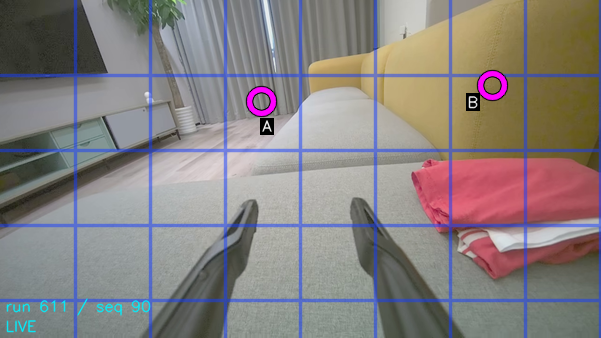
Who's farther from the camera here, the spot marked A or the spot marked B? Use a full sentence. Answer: Between the spot marked A and the spot marked B, the more distant from the lens is the spot marked A.
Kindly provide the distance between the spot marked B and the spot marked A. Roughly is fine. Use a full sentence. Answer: The real-world distance between the spot marked B and the spot marked A is approximately 3.6 meters.
